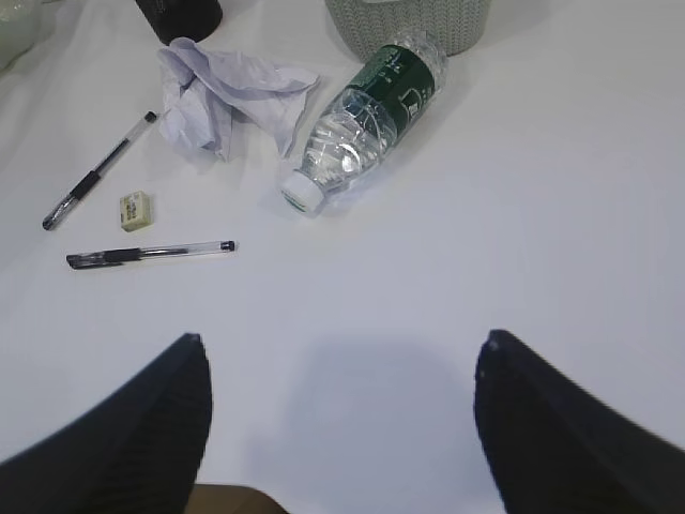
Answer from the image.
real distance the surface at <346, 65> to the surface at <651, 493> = 19 in
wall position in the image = not in frame
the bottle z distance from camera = 16 in
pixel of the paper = <230, 96>
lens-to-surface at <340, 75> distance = 20 in
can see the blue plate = nope
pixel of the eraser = <133, 210>
